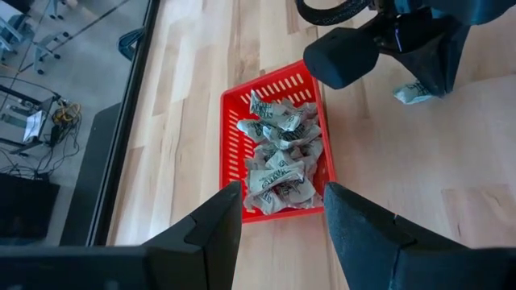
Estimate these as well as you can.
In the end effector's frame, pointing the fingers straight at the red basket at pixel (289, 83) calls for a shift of 0.8 inches to the right and 1.0 inches up.
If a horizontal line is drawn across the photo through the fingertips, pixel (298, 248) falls below it.
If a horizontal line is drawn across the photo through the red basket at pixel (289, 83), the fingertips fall below it.
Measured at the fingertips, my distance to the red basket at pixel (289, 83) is 7.8 inches.
